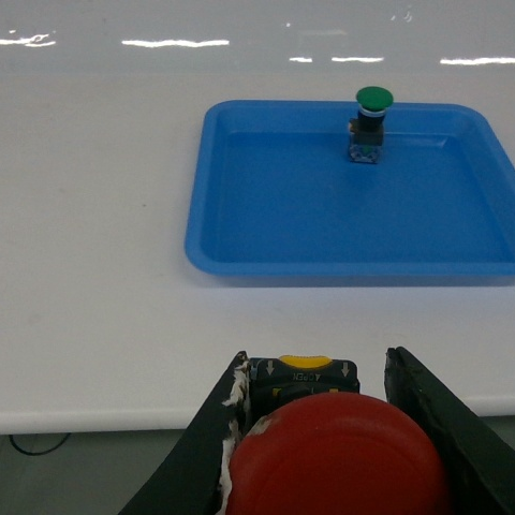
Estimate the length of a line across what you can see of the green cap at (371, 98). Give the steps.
Physical span ≈ 3.8 cm
Edge pixels: (356, 98), (393, 98)
Span in pixels = 393 - 356 = 37 px
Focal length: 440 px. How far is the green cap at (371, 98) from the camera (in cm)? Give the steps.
Distance = focal length × physical span / span in pixels = 440 × 3.8 / 37 = 45.2 cm
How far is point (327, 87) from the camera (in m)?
0.617
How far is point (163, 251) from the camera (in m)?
0.416
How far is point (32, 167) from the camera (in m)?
0.494
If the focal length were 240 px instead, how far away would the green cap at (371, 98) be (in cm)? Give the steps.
Distance = focal length × physical span / span in pixels = 240 × 3.8 / 37 = 24.6 cm
